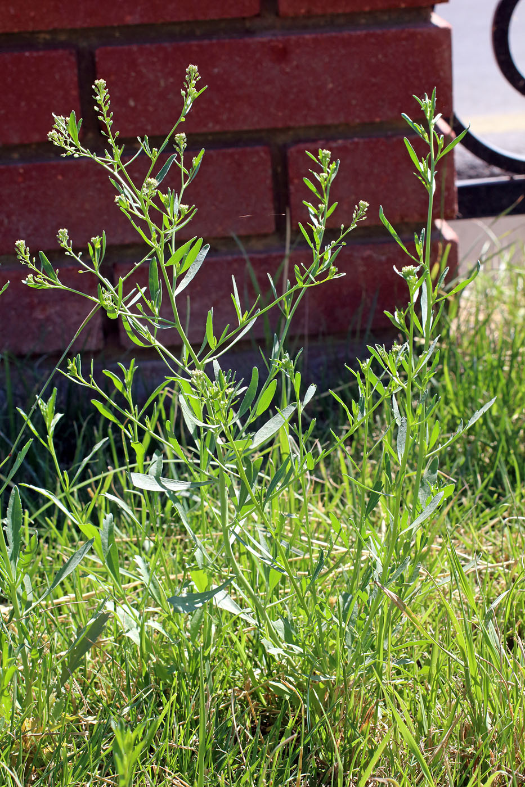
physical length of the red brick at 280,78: 247 millimeters.
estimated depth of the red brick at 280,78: 829 millimeters.
